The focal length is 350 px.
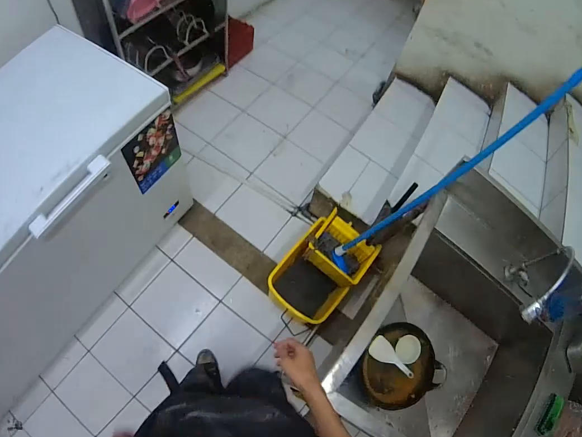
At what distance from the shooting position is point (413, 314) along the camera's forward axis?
3.634 ft

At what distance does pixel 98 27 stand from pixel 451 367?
188.5 cm

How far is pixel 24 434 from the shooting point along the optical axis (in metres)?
1.066

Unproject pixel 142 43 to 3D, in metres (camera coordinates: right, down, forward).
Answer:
(-0.659, -0.813, 1.336)

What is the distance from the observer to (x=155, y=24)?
4.363 ft

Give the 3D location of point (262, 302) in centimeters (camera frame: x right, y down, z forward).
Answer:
(-12.5, 38.3, 154.0)

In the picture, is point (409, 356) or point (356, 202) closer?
point (409, 356)

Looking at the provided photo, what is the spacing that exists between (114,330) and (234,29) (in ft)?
5.652

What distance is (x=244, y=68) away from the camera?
1956mm

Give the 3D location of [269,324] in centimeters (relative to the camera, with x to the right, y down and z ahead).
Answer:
(-8.6, 47.6, 149.9)

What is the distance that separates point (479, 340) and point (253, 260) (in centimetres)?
105.9

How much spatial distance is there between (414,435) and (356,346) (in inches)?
21.19

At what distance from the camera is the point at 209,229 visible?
63.09 inches

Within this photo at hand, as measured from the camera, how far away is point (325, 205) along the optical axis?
152.4cm

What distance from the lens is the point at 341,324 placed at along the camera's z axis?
141.8cm

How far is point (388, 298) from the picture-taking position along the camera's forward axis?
78.1 cm

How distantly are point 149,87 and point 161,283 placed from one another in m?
0.955

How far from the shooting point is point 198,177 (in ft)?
5.516

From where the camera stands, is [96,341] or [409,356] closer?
[409,356]

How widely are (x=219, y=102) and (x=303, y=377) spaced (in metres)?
1.663
